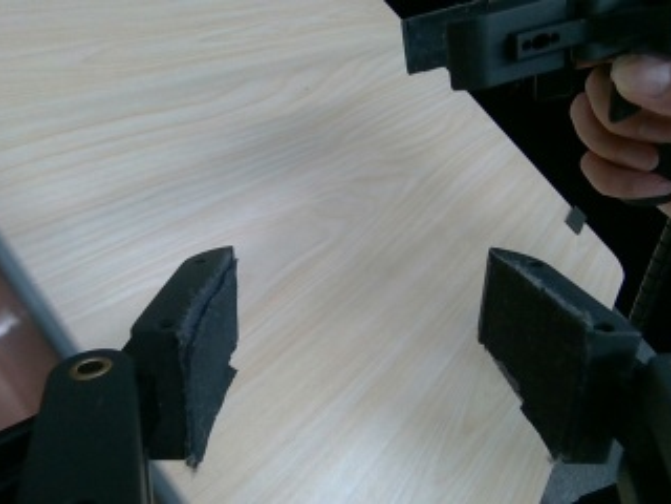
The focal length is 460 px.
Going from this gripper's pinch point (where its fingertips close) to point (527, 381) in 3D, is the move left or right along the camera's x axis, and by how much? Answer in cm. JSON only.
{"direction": "right", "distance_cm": 2.9}

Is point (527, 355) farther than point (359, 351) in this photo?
No

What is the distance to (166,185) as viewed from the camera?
11.07 inches

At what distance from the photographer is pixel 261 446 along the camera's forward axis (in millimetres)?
233

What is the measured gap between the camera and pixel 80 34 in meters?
0.305

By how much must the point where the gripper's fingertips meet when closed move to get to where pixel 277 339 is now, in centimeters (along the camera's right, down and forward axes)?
(-4.0, 4.4, 15.4)

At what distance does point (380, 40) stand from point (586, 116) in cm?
34.2

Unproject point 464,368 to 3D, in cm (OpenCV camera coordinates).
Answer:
(9.3, 8.4, 33.1)

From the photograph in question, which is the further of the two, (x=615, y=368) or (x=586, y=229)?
(x=586, y=229)

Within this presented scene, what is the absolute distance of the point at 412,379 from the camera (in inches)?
11.93

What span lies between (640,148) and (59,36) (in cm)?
34.8

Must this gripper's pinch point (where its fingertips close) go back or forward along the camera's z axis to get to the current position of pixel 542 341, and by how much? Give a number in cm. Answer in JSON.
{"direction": "back", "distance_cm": 3.3}

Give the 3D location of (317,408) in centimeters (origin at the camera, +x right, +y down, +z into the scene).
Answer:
(-1.0, 8.9, 25.9)

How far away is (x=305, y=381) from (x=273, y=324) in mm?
38

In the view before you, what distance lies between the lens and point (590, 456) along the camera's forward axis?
7.5 cm

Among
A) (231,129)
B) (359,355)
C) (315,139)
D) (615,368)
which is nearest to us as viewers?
(615,368)

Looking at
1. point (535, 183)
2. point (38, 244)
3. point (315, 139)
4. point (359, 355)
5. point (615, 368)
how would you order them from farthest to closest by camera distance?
point (535, 183), point (315, 139), point (359, 355), point (38, 244), point (615, 368)

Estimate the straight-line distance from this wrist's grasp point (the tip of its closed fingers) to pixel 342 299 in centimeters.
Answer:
19.4

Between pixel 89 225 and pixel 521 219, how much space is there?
0.397m

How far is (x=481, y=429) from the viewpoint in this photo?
0.311 meters

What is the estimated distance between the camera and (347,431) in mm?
261

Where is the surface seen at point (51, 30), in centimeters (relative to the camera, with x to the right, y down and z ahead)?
(-18.9, -14.7, 29.5)

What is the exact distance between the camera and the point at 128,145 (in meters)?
0.281

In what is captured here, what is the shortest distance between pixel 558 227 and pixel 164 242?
0.420 m

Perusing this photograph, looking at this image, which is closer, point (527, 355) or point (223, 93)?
point (527, 355)

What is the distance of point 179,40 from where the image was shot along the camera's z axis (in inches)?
13.78
